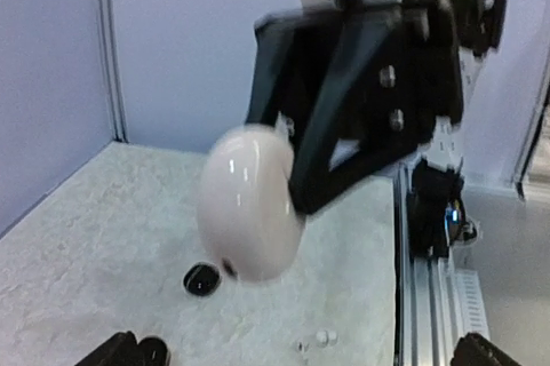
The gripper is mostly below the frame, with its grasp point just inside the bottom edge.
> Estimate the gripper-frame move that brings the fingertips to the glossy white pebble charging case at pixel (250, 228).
left: 1.3 cm, then up: 2.5 cm, then forward: 2.6 cm
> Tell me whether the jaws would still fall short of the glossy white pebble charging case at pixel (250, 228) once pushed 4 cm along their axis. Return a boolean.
false
